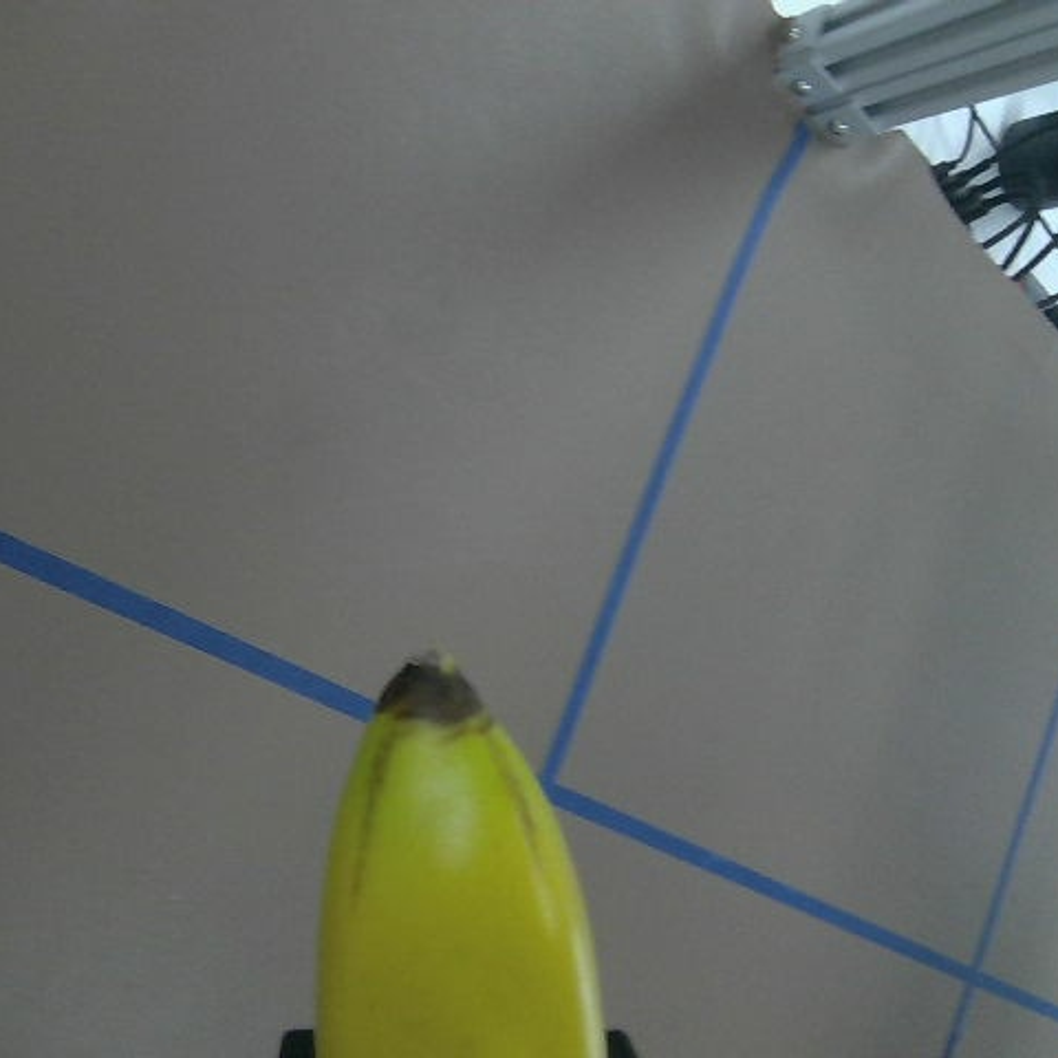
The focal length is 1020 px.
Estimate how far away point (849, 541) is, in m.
0.57
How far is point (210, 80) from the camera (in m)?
0.38
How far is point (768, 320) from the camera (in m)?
0.52
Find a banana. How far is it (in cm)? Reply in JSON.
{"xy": [455, 920], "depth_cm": 14.9}
